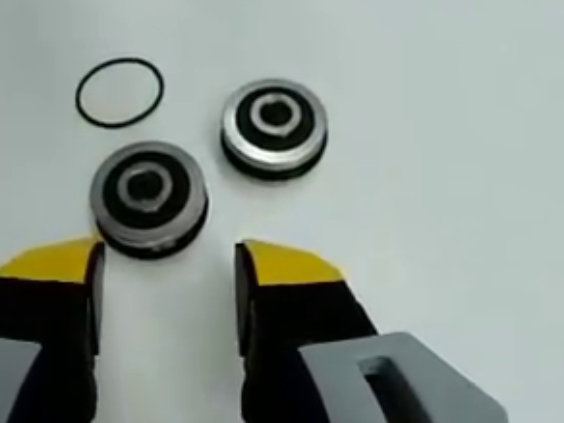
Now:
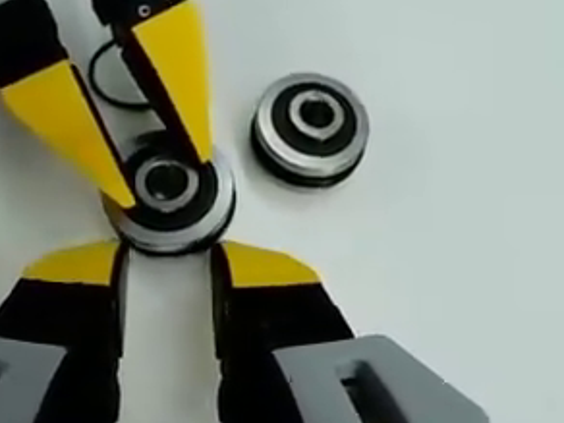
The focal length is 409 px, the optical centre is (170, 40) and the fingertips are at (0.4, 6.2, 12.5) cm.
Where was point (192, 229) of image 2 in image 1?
[169, 226]
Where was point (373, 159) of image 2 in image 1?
[336, 150]
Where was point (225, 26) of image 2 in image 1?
[194, 40]
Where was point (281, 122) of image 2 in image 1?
[244, 124]
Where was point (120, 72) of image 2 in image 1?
[105, 94]
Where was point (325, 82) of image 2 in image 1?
[284, 84]
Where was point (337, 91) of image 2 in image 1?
[295, 92]
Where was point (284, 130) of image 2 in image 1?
[248, 131]
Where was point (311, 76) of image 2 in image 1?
[272, 81]
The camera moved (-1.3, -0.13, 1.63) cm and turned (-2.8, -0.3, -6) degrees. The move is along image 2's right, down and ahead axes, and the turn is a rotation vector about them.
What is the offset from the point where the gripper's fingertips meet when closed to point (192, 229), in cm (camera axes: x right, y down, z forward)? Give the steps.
Match in image 1: (169, 226)
Lens distortion: too large to triangulate
Depth by eye ≈ 11.2 cm
Right of the camera ≈ 0.6 cm
Down from the camera ≈ 5.6 cm
From the fingertips = (right, down, depth) − fingertips = (0.6, 5.6, 11.2) − (0.4, 6.2, 12.5) = (0.2, -0.6, -1.3) cm
Between the fingers? yes
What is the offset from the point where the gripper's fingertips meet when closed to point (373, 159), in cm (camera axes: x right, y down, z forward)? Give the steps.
Match in image 1: (336, 150)
Lens distortion: too large to triangulate
Depth by eye ≈ 14.1 cm
Right of the camera ≈ 7.9 cm
Down from the camera ≈ 4.6 cm
From the fingertips = (right, down, depth) − fingertips = (7.9, 4.6, 14.1) − (0.4, 6.2, 12.5) = (7.5, -1.6, 1.6) cm
Between the fingers? no
